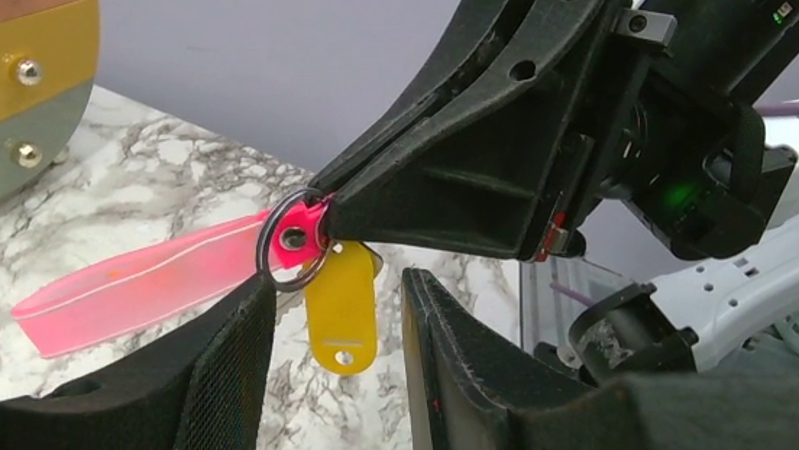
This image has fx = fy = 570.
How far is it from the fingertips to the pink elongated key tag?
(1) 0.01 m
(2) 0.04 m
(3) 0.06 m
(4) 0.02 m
3

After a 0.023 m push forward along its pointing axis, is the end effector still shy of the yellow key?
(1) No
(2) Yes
1

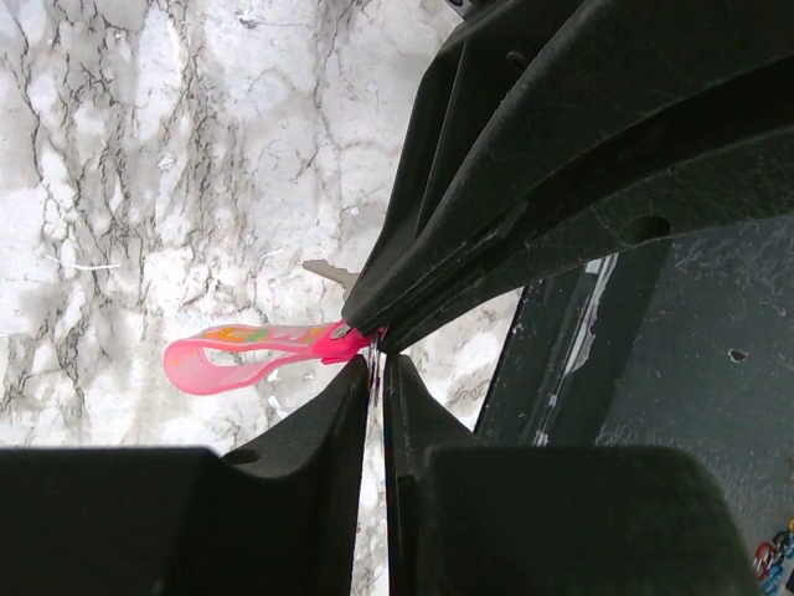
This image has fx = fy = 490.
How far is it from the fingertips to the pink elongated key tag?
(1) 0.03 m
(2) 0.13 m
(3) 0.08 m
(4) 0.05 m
3

